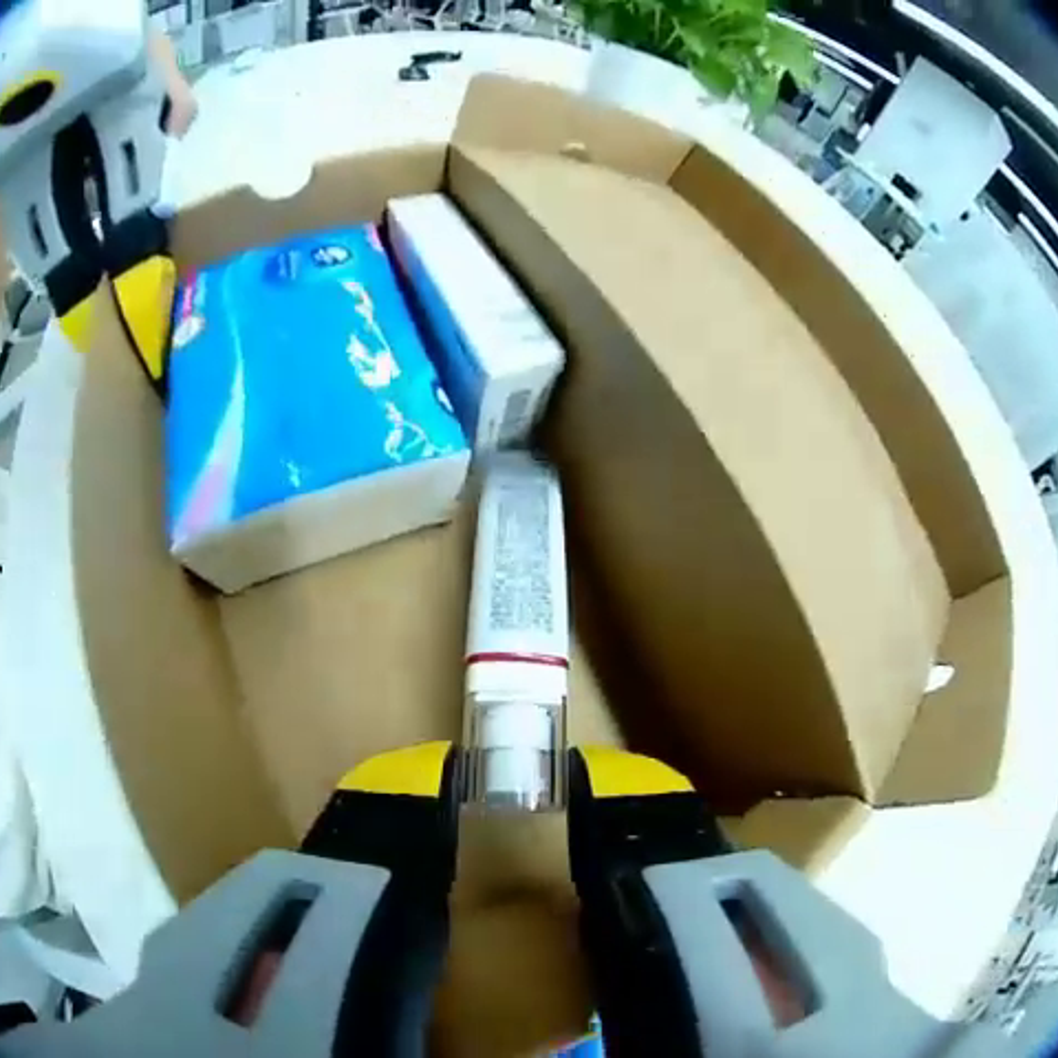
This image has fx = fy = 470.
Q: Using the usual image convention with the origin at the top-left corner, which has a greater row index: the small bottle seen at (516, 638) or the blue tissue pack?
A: the small bottle
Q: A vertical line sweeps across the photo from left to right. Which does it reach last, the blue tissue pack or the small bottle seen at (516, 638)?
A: the small bottle
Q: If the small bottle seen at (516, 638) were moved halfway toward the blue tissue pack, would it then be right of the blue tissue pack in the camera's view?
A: yes
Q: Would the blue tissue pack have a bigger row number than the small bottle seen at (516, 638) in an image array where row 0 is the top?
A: no
